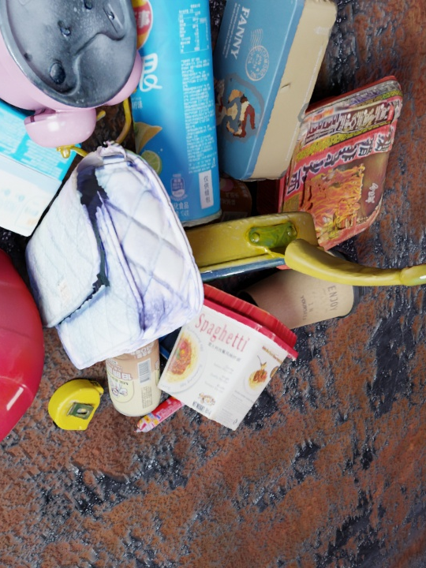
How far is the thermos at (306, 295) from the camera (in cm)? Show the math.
Edges: (248, 287), (349, 313)
Real size across the line of sight ≈ 12.7 cm
Apparent size = √((349 − 248)² + (313 − 287)²) = 104 px
Focal length ≈ 720 px
Distance from the camera = focal length × real size / apparent size = 720 × 12.7 / 104 = 87.9 cm
